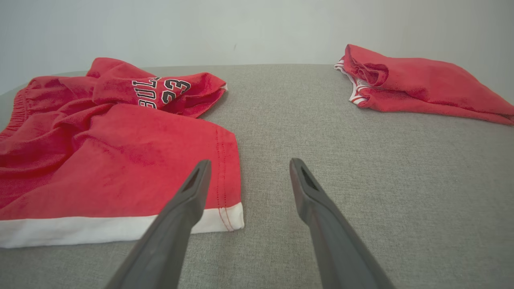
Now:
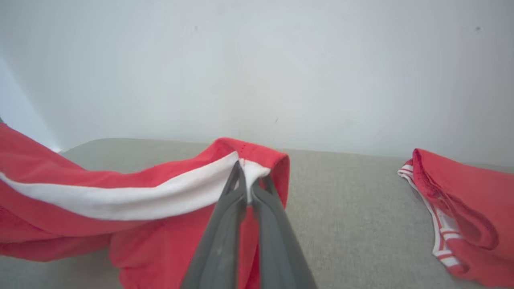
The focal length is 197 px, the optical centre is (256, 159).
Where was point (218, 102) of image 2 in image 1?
[174, 22]
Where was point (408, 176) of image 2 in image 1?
[341, 67]
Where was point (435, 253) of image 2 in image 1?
[350, 99]
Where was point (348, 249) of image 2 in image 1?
[289, 102]
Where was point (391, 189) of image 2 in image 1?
[327, 75]
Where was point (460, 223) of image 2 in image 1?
[369, 78]
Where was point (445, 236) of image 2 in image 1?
[359, 89]
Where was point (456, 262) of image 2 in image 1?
[362, 99]
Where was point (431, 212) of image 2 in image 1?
[353, 82]
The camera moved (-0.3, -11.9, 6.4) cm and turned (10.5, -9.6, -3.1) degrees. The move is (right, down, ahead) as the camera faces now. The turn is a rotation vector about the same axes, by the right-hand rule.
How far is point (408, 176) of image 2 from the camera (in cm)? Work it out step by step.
Same point in image 1: (341, 67)
Lens distortion: small
Corrected for the turn = (341, 67) rotated by (-10.5, 9.6, 3.1) degrees = (380, 107)
Disparity in y = 107 - 176 = -69 px
Pixels from centre = 107 - 159 = -52 px
Depth = (focal length × move down - pixels from centre × move ahead) / disparity = (197 × (-11.9) - (-52) × 6.4) / (-69) = (-2344.3 - (-332.8)) / (-69) = -2011.5 / (-69) = 29.2 cm
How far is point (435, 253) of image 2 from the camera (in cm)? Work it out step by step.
Same point in image 1: (350, 99)
Lens distortion: too large to triangulate
Depth ≈ 18.6 cm
